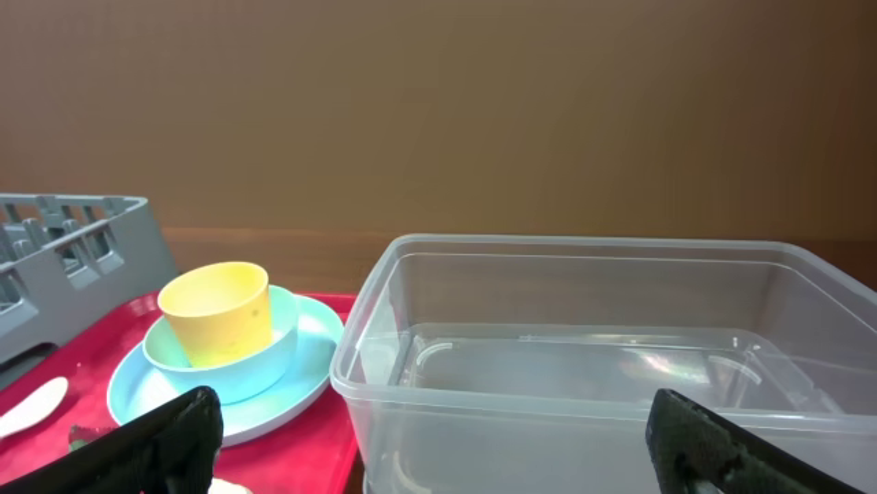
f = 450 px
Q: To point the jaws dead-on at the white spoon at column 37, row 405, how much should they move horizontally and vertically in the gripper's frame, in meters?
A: 0.310 to the left; 0.185 down
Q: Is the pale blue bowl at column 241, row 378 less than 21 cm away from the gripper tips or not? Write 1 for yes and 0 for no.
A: 0
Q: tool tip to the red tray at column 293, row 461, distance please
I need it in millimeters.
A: 250
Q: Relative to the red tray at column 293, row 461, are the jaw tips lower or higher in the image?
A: higher
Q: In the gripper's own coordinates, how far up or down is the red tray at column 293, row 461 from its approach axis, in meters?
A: 0.185 down
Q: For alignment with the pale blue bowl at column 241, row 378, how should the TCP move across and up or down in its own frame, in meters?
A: 0.139 to the left; 0.147 down
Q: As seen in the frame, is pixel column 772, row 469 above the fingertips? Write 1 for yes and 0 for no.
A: 0
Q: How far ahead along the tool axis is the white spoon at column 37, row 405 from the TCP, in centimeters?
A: 18.7
